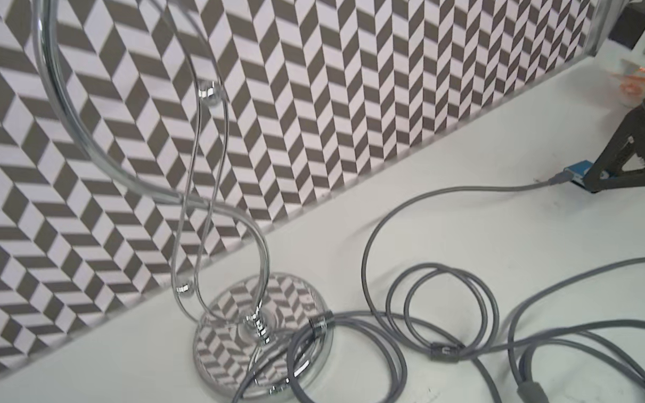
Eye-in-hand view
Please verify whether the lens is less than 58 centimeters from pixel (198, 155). yes
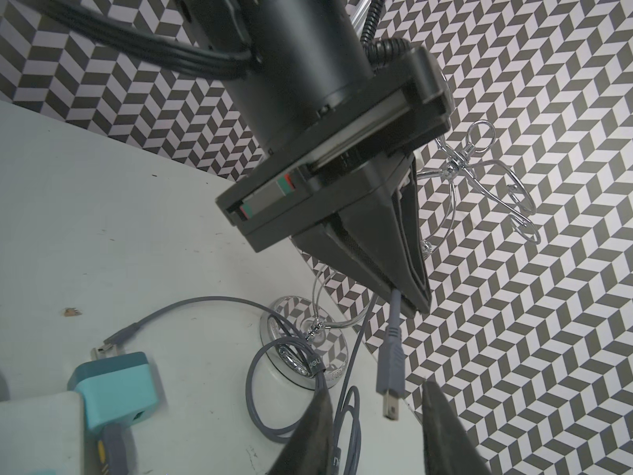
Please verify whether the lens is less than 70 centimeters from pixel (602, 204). yes
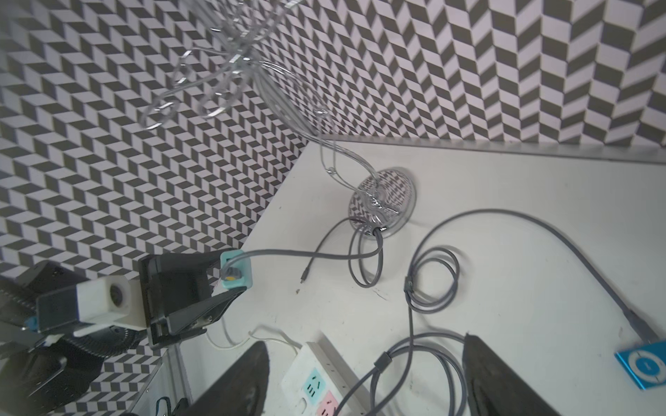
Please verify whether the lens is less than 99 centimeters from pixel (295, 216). yes
